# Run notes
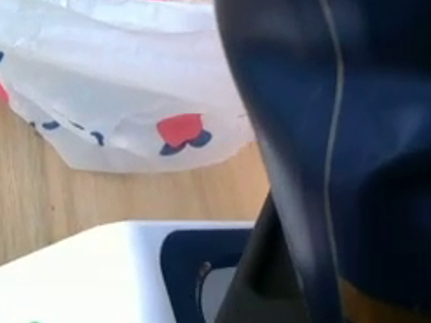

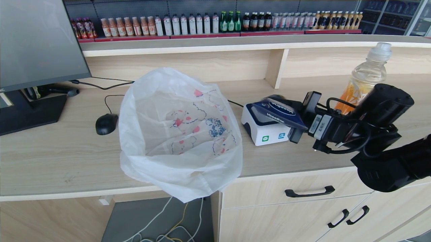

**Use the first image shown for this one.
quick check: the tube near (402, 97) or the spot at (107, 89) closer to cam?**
the tube near (402, 97)

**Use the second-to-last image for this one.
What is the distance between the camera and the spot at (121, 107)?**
196 mm

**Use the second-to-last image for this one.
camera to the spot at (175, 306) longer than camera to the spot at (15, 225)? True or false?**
false

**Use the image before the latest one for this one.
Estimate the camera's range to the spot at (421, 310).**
57 mm

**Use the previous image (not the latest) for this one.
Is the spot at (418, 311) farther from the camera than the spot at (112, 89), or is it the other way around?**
the spot at (112, 89)

